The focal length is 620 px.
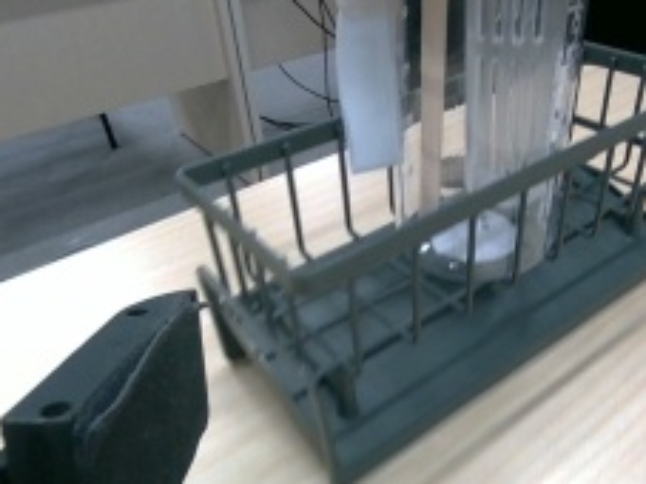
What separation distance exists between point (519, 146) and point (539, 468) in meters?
0.130

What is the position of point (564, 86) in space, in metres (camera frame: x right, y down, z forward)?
(0.093, -0.059, 0.231)

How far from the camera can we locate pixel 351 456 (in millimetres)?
237

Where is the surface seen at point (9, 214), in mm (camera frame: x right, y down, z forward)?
(-888, -74, 1871)

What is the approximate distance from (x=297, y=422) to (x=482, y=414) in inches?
3.23

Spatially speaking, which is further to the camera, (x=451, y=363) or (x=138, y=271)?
(x=138, y=271)

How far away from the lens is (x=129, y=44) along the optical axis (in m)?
1.544

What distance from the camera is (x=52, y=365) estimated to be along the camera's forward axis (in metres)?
0.324

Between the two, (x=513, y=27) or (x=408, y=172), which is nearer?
(x=513, y=27)

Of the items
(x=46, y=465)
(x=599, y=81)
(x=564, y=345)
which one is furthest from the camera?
(x=599, y=81)

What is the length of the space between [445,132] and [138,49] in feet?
4.822

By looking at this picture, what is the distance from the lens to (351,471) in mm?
237

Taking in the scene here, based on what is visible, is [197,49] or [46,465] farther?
[197,49]

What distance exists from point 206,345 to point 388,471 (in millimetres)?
122

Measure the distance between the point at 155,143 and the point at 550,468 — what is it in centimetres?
209.9

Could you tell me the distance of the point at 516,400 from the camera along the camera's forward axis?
0.269 metres

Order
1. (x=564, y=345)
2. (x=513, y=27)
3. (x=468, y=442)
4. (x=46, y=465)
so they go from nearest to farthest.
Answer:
1. (x=46, y=465)
2. (x=513, y=27)
3. (x=468, y=442)
4. (x=564, y=345)

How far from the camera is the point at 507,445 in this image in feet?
0.819

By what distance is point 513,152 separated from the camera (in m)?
0.238

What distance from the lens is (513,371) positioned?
0.282 metres

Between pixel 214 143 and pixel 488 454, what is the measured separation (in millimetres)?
1836

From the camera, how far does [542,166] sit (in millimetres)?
235

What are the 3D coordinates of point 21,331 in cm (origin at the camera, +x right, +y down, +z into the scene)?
(-16.1, 4.9, 34.7)
